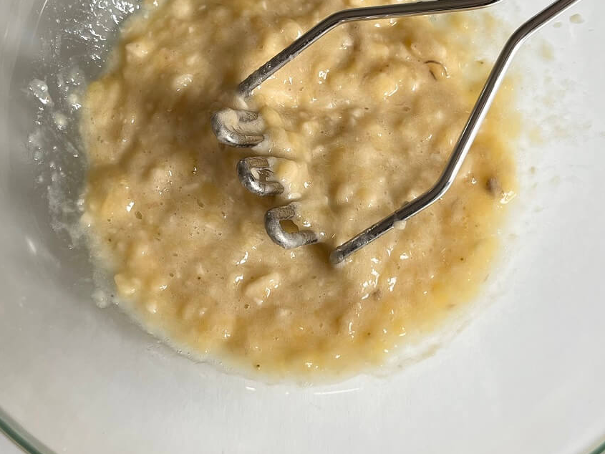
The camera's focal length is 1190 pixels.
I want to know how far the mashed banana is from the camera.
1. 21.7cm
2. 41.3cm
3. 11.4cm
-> 2
